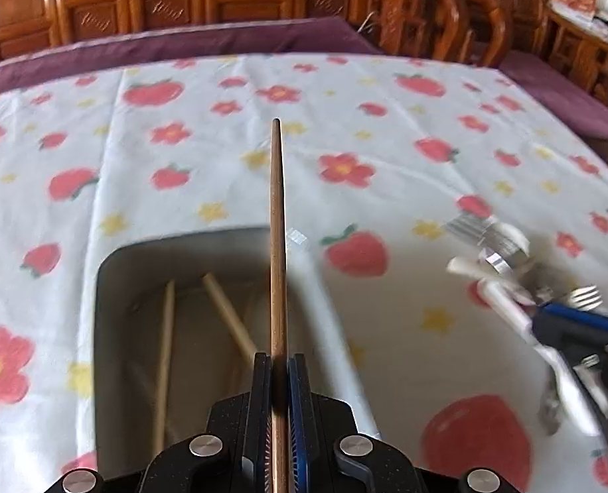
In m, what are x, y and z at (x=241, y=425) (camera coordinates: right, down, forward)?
(-0.014, 0.041, 0.086)

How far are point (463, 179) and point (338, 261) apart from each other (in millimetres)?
189

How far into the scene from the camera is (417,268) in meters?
0.305

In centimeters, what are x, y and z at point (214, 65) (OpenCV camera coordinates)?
(-12.7, -26.6, 54.3)

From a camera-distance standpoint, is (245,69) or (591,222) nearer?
(591,222)

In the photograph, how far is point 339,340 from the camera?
0.638 ft

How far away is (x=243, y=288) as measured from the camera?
0.270 metres

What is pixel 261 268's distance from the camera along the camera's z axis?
261 mm

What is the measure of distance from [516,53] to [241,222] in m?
1.398

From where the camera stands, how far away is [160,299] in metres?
0.256

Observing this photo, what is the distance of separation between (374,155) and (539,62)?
1.274m

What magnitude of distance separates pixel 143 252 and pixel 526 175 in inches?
16.38

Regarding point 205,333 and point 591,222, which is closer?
point 205,333

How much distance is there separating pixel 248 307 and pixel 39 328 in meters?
0.147

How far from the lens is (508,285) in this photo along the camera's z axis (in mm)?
284

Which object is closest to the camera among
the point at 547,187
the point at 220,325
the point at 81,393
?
the point at 81,393

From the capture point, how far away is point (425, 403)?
0.229 meters

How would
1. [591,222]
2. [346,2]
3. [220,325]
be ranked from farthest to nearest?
1. [346,2]
2. [591,222]
3. [220,325]

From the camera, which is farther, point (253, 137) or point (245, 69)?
point (245, 69)

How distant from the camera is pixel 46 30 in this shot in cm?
90.5

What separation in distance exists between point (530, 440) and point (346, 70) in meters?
0.530

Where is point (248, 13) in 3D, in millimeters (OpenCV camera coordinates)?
(-155, -696, 1066)

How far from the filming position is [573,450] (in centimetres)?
20.6
